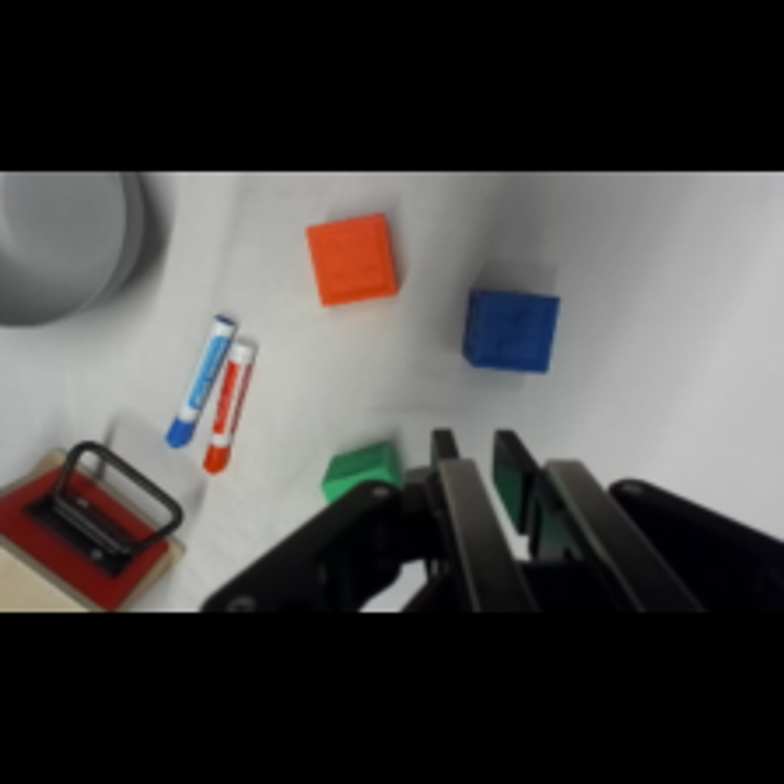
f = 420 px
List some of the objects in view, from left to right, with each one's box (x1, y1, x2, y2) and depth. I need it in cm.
- gray bowl: [0, 172, 144, 326]; 33.5 cm
- blue marker: [168, 315, 238, 448]; 34.0 cm
- red marker: [203, 343, 256, 476]; 34.2 cm
- orange block: [308, 217, 399, 304]; 29.1 cm
- green block: [322, 444, 402, 504]; 33.3 cm
- blue block: [466, 290, 560, 374]; 29.8 cm

